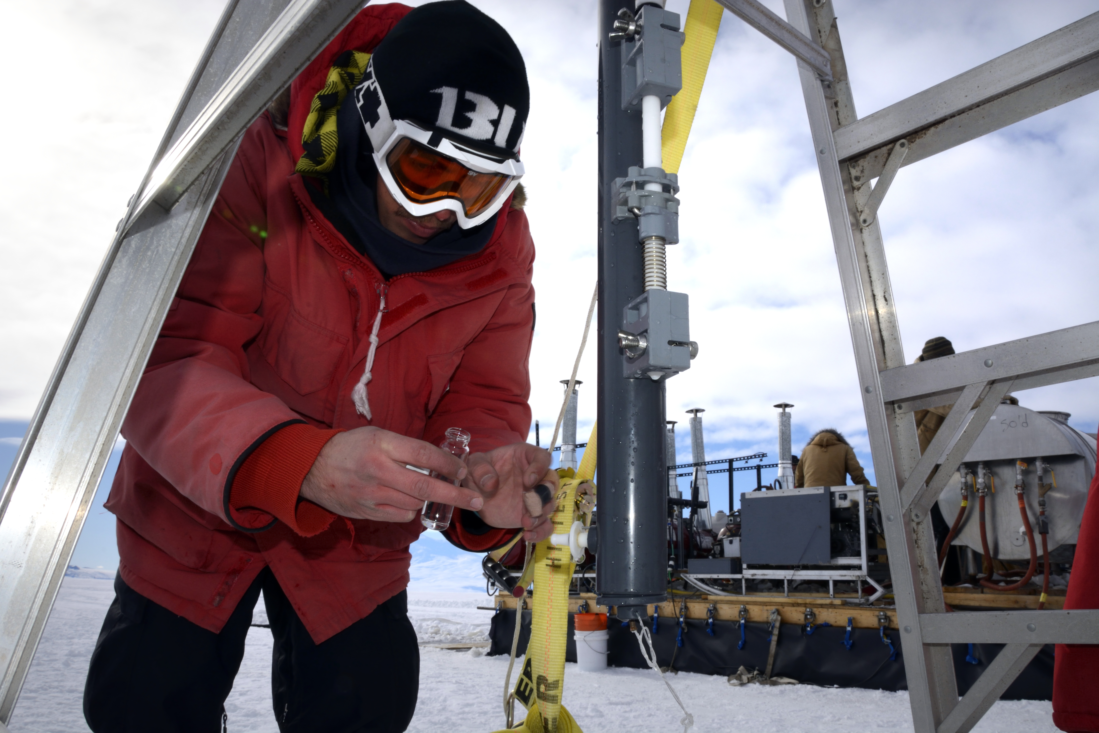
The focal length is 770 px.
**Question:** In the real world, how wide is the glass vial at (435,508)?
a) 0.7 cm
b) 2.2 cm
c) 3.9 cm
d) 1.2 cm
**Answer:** c)

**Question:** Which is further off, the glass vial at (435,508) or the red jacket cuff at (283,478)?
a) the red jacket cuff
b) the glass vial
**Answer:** b)

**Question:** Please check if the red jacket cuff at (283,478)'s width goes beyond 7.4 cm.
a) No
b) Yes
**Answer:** b)

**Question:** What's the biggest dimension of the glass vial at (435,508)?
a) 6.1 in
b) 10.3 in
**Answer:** a)

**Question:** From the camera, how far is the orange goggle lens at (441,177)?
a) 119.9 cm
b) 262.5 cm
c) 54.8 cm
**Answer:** a)

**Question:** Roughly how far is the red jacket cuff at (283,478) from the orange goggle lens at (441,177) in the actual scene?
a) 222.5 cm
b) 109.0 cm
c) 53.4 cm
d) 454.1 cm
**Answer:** c)

